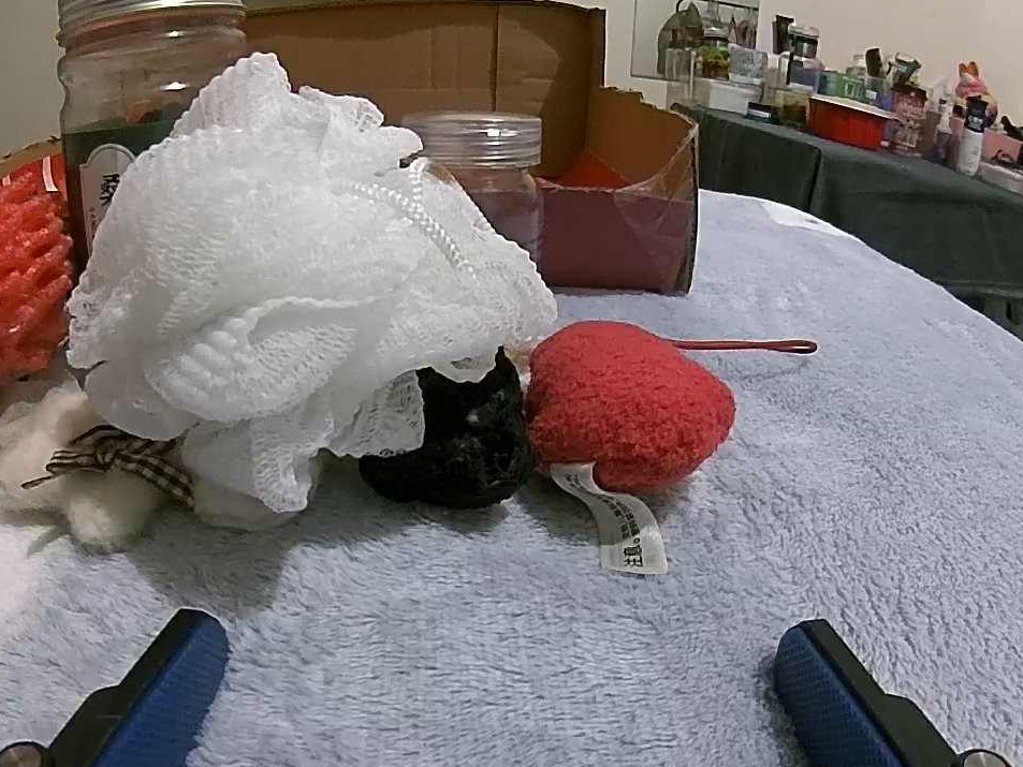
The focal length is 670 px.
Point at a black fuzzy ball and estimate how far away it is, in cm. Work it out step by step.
Location: (452, 439)
Endpoints: (358, 464), (525, 420)
Apparent size = √((525 - 358)² + (464 - 420)²) = 173 px
Physical size ≈ 3.6 cm
Depth = focal length · physical size / apparent size = 670 · 3.6 / 173 = 13.9 cm
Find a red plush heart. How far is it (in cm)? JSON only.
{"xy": [629, 407], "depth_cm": 12.8}
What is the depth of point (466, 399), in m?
0.13
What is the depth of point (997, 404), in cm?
20.0
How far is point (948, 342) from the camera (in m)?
0.25
